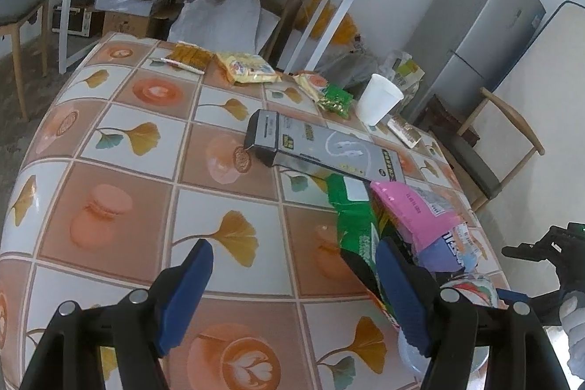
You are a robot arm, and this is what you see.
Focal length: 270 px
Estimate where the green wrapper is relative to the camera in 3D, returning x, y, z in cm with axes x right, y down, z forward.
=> 4.2, 4.0, 18.8
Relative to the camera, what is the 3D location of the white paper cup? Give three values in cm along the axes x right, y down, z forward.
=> 14.9, -13.7, 46.6
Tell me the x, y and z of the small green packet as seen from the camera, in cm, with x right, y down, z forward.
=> 6.7, -12.6, 43.9
